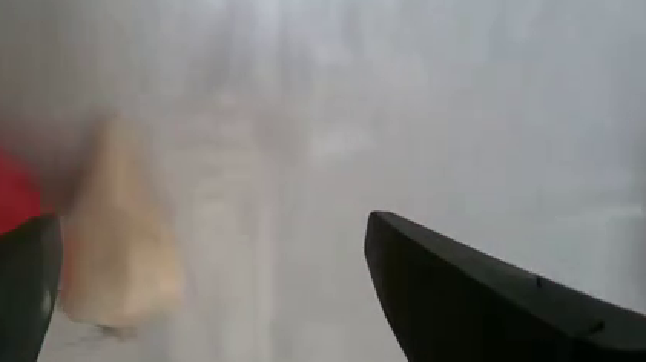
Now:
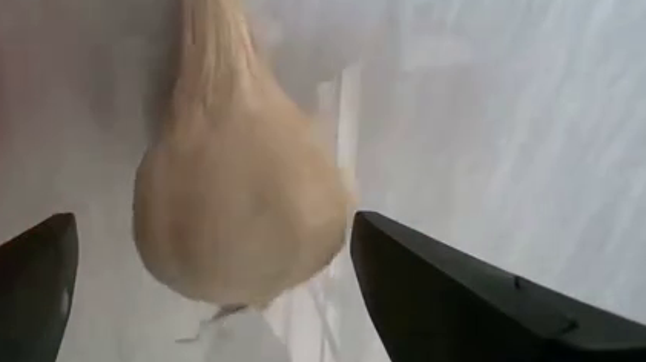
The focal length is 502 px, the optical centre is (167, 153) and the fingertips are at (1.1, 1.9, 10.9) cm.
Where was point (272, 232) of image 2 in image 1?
[113, 279]
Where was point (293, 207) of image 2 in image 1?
[125, 264]
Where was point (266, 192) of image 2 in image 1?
[113, 254]
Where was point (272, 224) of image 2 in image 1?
[113, 275]
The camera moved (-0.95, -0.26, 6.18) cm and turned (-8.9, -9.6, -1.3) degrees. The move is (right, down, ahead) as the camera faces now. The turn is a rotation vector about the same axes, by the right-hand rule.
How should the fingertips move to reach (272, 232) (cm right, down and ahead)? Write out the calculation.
In image 1: (113, 279)
Lens distortion: small
Corrected for the turn = (113, 279) rotated by (8.9, 9.6, 1.3) degrees = (196, 198)
Disparity in x = 196 − 272 = -76 px
Pixels from centre = 196 − 167 = 29 px
Depth = (focal length × move right − pixels from centre × move ahead) ÷ disparity = (502 × (-0.95) − 29 × 6.18) ÷ (-76) = (-476.9 − 179.22) ÷ (-76) = -656.12 ÷ (-76) = 8.6 cm
Right of the camera = (x − centre x) × depth ÷ focal length = (272 − 167) × 8.6 ÷ 502 = 1.8 cm
Down from the camera = (y − centre y) × depth ÷ focal length = (232 − 153) × 8.6 ÷ 502 = 1.4 cm
Offset = (right, down, depth) − fingertips = (1.8, 1.4, 8.6) − (1.1, 1.9, 10.9) = (0.7, -0.5, -2.3) cm
Between the fingers? maybe
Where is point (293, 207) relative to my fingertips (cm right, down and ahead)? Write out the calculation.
In image 1: (125, 264)
Lens distortion: small
Corrected for the turn = (125, 264) rotated by (8.9, 9.6, 1.3) degrees = (208, 184)
Disparity in x = 208 − 293 = -85 px
Pixels from centre = 208 − 167 = 41 px
Depth = (focal length × move right − pixels from centre × move ahead) ÷ disparity = (502 × (-0.95) − 41 × 6.18) ÷ (-85) = (-476.9 − 253.38) ÷ (-85) = -730.28 ÷ (-85) = 8.6 cm
Right of the camera = (x − centre x) × depth ÷ focal length = (293 − 167) × 8.6 ÷ 502 = 2.2 cm
Down from the camera = (y − centre y) × depth ÷ focal length = (207 − 153) × 8.6 ÷ 502 = 0.9 cm
Offset = (right, down, depth) − fingertips = (2.2, 0.9, 8.6) − (1.1, 1.9, 10.9) = (1.1, -1.0, -2.3) cm
Between the fingers? maybe
